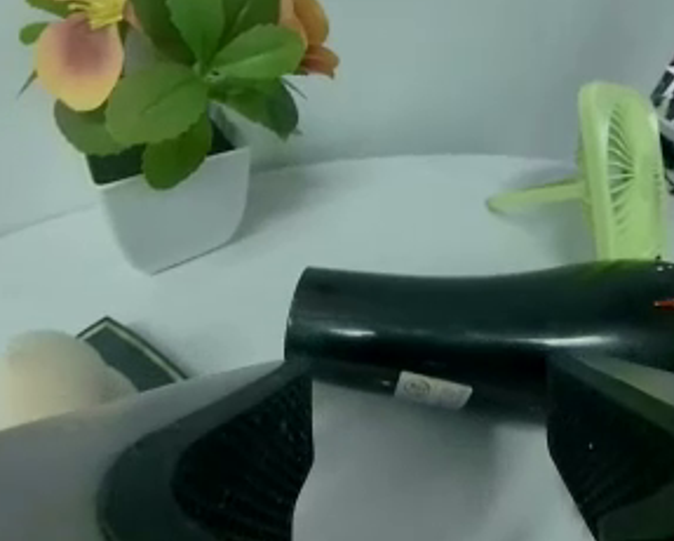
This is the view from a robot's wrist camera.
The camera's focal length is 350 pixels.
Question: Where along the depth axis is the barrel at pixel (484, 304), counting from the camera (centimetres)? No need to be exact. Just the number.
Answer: 12

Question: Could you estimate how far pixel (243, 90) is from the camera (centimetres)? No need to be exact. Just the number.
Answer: 11

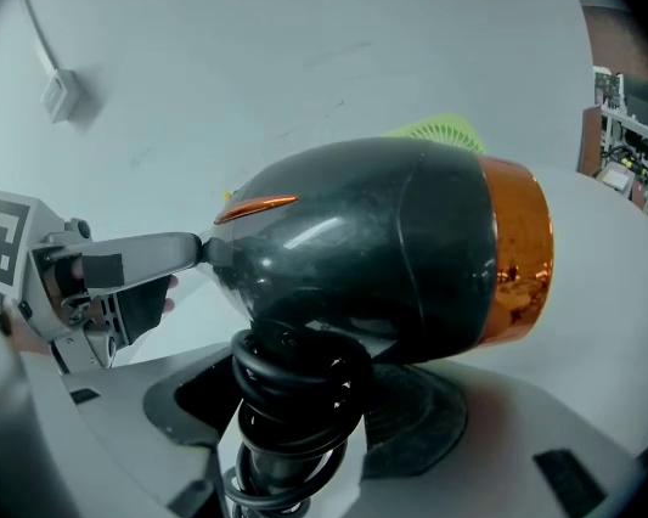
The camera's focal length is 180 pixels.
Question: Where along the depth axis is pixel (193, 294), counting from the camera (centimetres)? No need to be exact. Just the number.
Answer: 40

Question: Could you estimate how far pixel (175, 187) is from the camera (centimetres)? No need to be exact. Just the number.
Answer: 27

